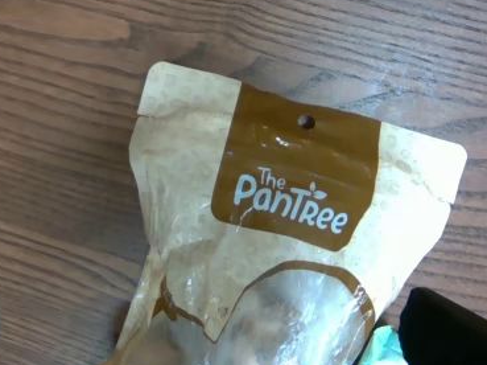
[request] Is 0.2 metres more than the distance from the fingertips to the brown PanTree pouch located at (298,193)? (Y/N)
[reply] Y.
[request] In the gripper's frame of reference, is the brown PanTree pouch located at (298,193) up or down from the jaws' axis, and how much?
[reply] Down: 0.022 metres.
